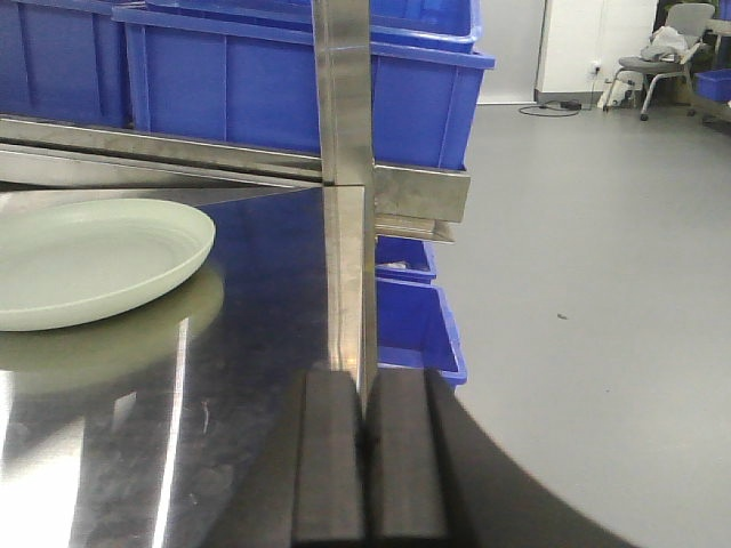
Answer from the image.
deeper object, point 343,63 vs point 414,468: Point 343,63.
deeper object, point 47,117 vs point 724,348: Point 724,348.
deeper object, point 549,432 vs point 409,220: Point 549,432.
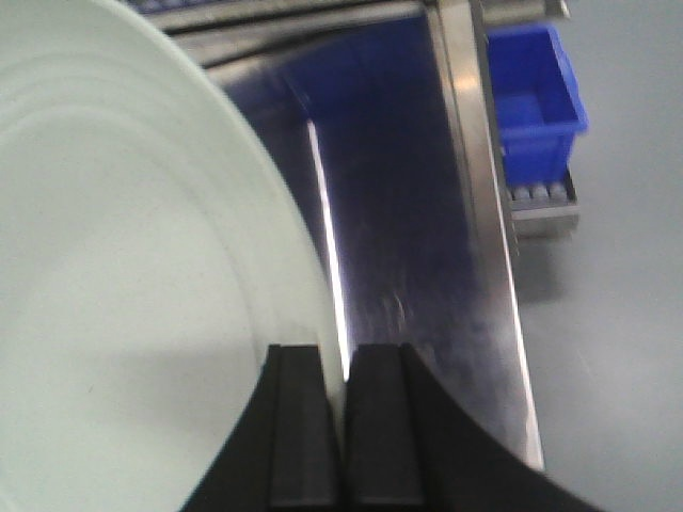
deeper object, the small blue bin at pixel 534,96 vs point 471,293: The small blue bin at pixel 534,96.
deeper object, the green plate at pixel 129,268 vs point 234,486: The green plate at pixel 129,268.
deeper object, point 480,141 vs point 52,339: Point 480,141.
